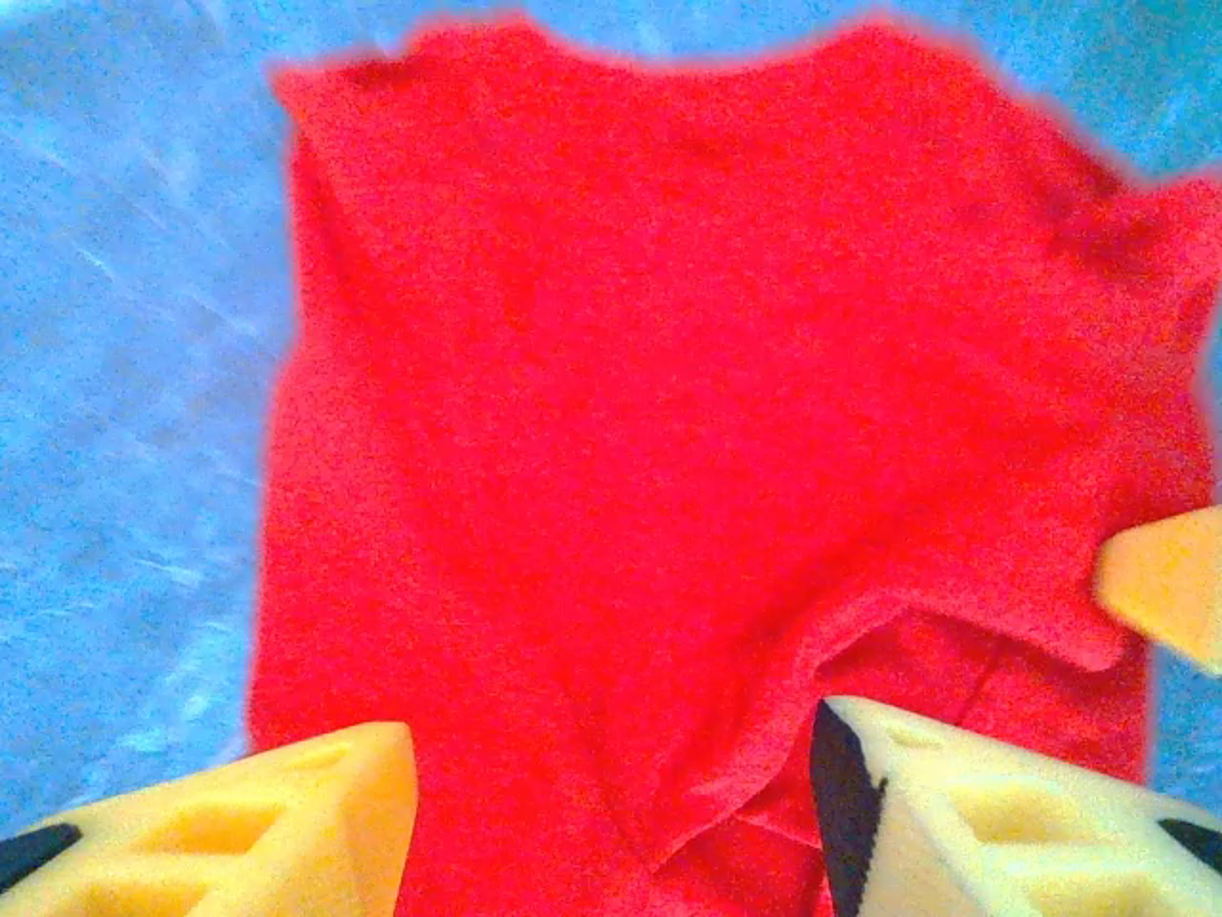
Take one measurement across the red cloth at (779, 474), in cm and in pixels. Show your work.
Physical span ≈ 28.8 cm
Edge pixels: (269, 452), (1209, 493)
Span in the image = √((1209 - 269)² + (493 - 452)²) = 941 px
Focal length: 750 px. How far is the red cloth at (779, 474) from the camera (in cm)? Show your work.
Distance from the camera = focal length · physical span / span in the image = 750 · 28.8 / 941 = 23.0 cm
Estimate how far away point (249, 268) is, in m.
0.243
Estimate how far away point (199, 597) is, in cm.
22.4
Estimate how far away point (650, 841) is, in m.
0.206
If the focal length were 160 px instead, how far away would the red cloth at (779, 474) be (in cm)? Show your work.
Distance from the camera = focal length · physical span / span in the image = 160 · 28.8 / 941 = 4.9 cm
